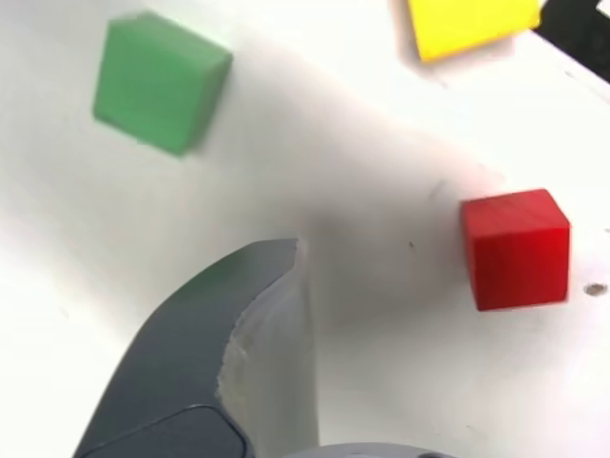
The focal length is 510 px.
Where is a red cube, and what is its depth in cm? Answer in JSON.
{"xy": [515, 249], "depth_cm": 21.8}
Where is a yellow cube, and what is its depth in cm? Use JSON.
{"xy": [471, 15], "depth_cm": 17.2}
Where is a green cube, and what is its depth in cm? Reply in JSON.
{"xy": [160, 81], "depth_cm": 19.6}
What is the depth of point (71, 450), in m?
0.400
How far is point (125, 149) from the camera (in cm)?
25.6
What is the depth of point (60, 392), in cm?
36.3
